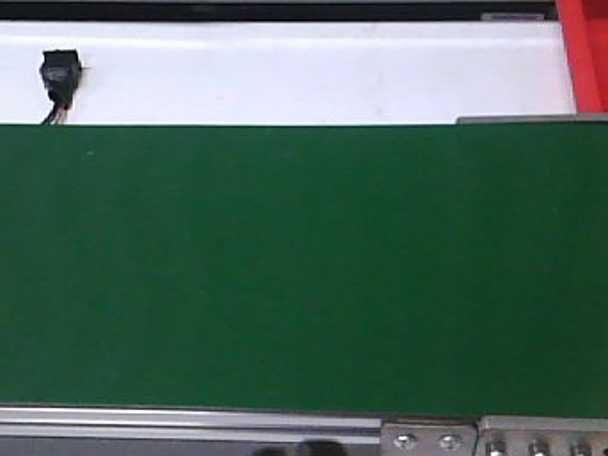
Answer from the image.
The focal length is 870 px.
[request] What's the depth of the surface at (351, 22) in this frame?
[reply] Roughly 55.8 centimetres
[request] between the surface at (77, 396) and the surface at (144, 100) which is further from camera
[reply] The surface at (144, 100)
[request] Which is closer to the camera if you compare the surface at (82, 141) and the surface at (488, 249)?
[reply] The surface at (488, 249)
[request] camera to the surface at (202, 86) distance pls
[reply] Roughly 52.4 centimetres
